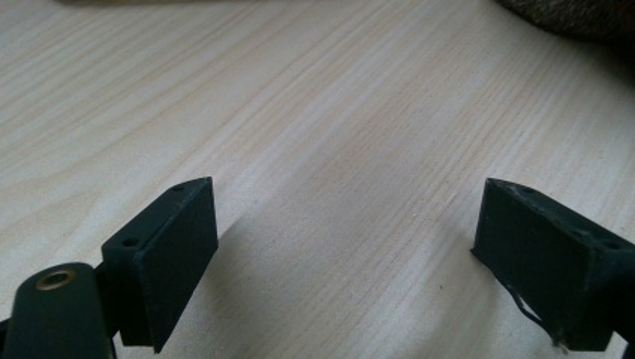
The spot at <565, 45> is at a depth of 14.4 cm.
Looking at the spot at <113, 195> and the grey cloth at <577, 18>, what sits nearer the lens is the spot at <113, 195>.
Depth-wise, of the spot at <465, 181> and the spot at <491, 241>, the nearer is the spot at <491, 241>.
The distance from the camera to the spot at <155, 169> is 11.7 cm.
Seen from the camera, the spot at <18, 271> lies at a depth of 10.0 cm.
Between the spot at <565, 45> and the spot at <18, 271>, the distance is 22.6 cm.
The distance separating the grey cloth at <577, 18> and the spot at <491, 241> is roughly 12.0 cm.
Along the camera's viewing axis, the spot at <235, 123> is 12.6 cm out.
